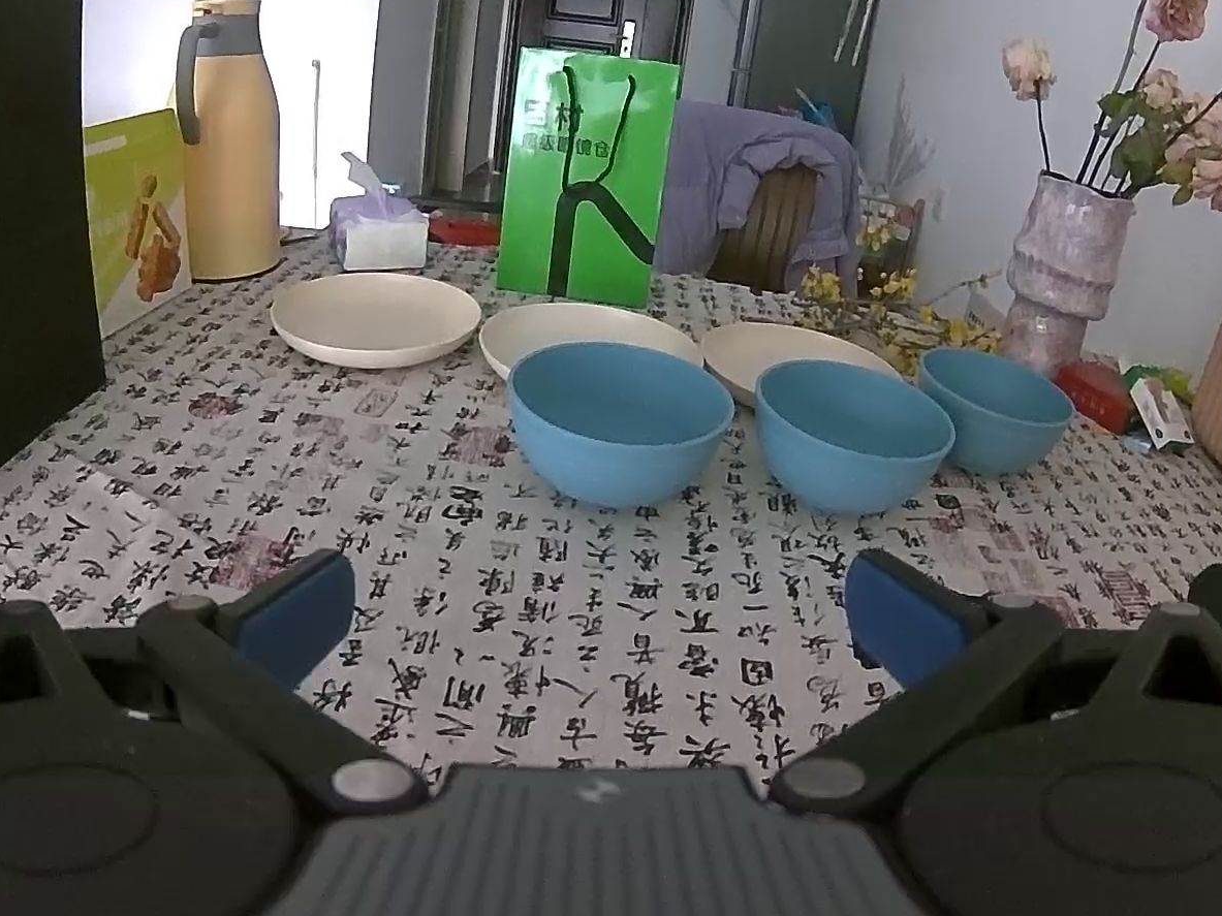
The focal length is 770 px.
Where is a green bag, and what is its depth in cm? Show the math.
Pixel: (589, 118)
Endpoints: (507, 167), (663, 186)
Size in the image = √((663 − 507)² + (186 − 167)²) = 157 px
True size ≈ 17.8 cm
Depth = focal length × true size ÷ size in the image = 770 × 17.8 ÷ 157 = 87.3 cm
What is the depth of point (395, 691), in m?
0.355
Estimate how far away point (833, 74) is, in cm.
324.1
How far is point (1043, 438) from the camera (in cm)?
57.3
